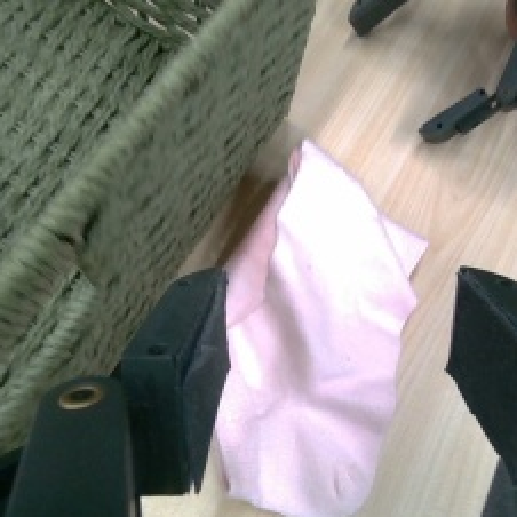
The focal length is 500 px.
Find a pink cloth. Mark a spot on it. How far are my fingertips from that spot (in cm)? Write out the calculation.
Where the fingertips would meet: at (335, 307), depth ≈ 11.4 cm
Pink cloth: at (321, 303), depth ≈ 23.9 cm
Ahead = object depth - fingertip depth = 23.9 - 11.4 = 12.5 cm
Right of the fingertips ≈ 0.4 cm
Down from the fingertips ≈ 0.6 cm
Total distance = √(ahead² + right² + down²) = √(12.5² + 0.4² + 0.6²) = 12.5 cm
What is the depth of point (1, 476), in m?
0.066
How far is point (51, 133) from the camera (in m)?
0.235
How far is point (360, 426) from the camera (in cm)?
22.5
